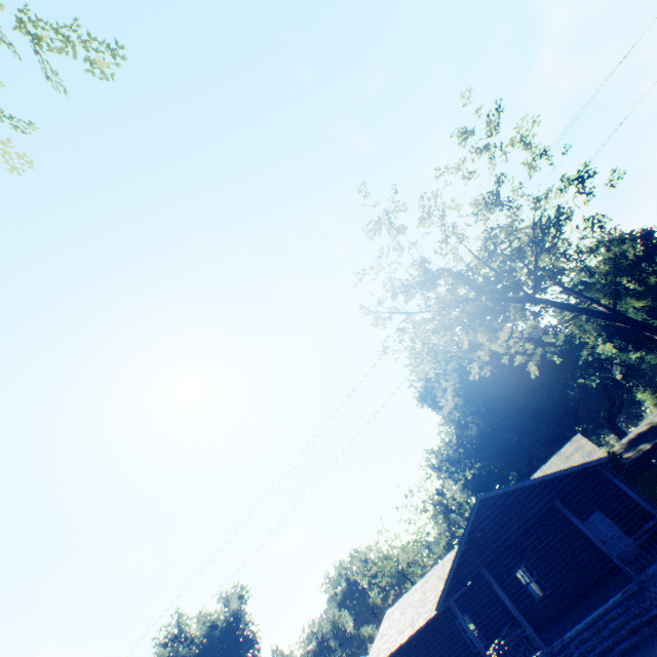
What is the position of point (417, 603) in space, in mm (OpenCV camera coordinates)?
(6399, 19788, 23672)

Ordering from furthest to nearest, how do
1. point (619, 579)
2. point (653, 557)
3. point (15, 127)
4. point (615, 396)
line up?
point (615, 396) → point (619, 579) → point (653, 557) → point (15, 127)

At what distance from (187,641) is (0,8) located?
3775 inches

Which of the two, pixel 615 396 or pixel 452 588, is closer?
pixel 452 588

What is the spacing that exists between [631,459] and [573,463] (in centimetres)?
2919

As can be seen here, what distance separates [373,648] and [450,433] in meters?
22.7

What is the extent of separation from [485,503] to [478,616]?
28.6 ft

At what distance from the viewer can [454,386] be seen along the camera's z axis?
1462 inches

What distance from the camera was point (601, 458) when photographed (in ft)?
47.4

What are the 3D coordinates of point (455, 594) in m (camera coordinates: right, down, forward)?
(7.09, 14.89, 18.36)

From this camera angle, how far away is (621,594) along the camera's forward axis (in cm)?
1291

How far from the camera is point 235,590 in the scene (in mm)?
68938

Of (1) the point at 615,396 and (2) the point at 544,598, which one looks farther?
(1) the point at 615,396

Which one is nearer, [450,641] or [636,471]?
[450,641]

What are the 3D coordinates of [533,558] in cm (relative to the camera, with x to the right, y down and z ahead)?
(1189, 1338, 1908)

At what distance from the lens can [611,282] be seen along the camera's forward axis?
17109 millimetres

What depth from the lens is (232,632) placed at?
65062mm

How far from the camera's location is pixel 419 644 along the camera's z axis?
70.0 ft

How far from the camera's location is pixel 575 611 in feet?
53.5

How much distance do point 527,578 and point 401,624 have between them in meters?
10.0

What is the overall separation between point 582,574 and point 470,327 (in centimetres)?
1395

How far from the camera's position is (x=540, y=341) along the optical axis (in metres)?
45.7

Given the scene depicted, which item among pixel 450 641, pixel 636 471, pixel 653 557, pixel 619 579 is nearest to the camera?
pixel 653 557
